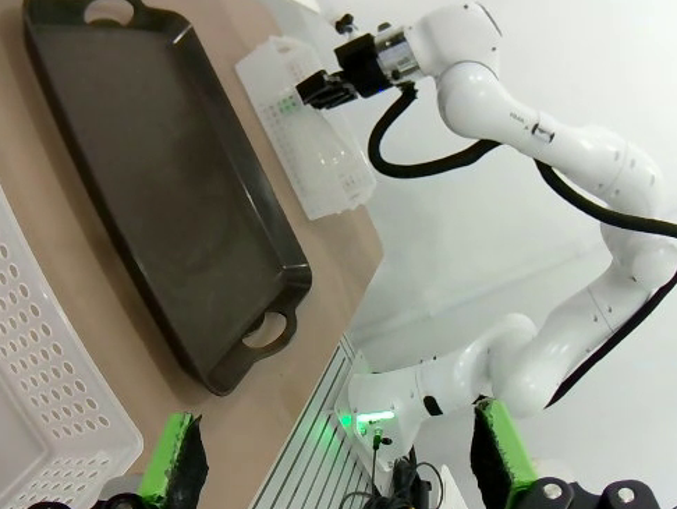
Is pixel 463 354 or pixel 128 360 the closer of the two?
pixel 128 360

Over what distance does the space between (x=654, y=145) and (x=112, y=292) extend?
5.342 feet

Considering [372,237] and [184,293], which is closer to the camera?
[184,293]

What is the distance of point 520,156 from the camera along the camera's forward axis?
5.056ft

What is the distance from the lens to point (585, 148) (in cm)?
61.4

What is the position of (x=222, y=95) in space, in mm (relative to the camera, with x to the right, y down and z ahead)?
(-144, -199, 599)

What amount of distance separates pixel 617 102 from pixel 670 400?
1.091 metres

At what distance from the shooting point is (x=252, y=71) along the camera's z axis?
2.341ft

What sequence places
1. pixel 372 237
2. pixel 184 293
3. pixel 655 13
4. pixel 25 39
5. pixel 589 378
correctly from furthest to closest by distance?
pixel 589 378 > pixel 655 13 > pixel 372 237 > pixel 184 293 > pixel 25 39

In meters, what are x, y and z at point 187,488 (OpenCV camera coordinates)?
(-0.037, 0.057, 0.111)

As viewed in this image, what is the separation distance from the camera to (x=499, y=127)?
0.628 metres

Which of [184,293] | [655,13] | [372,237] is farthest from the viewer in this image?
[655,13]

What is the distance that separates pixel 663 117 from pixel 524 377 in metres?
1.111

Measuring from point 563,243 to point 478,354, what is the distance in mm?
848

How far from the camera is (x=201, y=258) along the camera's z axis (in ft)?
1.616

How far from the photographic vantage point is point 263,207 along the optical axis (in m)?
0.633

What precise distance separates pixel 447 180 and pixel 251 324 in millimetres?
1219

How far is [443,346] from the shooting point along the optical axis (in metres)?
1.807

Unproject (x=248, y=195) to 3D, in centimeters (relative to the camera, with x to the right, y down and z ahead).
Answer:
(-11.2, -7.4, 62.5)

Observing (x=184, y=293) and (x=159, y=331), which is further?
(x=184, y=293)

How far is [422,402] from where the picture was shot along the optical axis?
0.954 meters

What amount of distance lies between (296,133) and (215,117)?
6.30 inches

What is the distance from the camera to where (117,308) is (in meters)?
0.373
